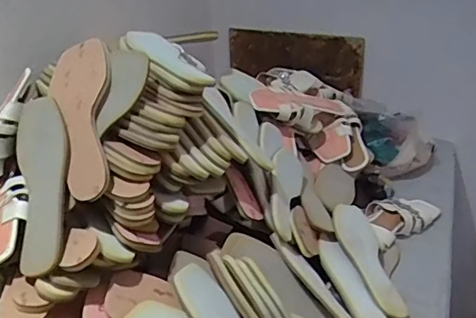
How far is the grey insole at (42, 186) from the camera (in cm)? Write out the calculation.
Edges: (42, 96), (41, 275)
Physical size: about 22.5 cm
Size in the image = sqrt((42 - 41)^2 + (275 - 96)^2) = 179 px
Focal length: about 490 px
Distance from the camera = focal length * physical size / size in the image = 490 * 22.5 / 179 = 61.6 cm
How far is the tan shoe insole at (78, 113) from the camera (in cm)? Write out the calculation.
Edges: (80, 43), (79, 201)
Physical size: about 20.8 cm
Size in the image = sqrt((80 - 79)^2 + (201 - 43)^2) = 158 px
Distance from the camera = focal length * physical size / size in the image = 490 * 20.8 / 158 = 64.5 cm
